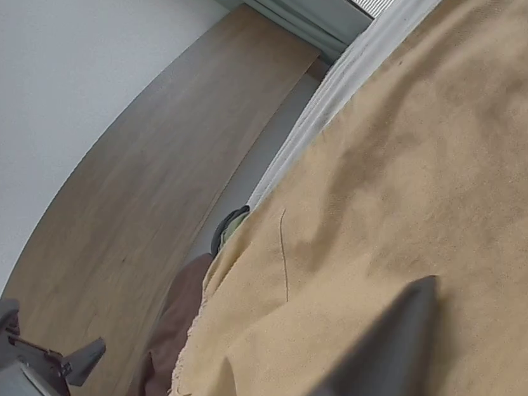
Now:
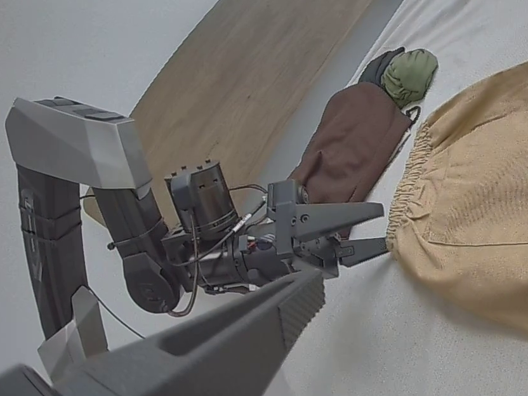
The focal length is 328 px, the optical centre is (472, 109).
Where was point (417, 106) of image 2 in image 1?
hidden
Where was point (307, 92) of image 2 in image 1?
[188, 251]
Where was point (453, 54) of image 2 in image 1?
hidden
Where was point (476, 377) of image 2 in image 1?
out of view
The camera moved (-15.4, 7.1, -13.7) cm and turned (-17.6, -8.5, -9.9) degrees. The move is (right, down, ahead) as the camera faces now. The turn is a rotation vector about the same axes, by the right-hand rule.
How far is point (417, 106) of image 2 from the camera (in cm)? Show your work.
In image 1: hidden, so can't triangulate
Estimated depth: about 53.5 cm
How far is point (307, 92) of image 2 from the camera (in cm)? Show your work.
In image 1: (188, 251)
Lens distortion: too large to triangulate
Estimated depth: about 94.1 cm
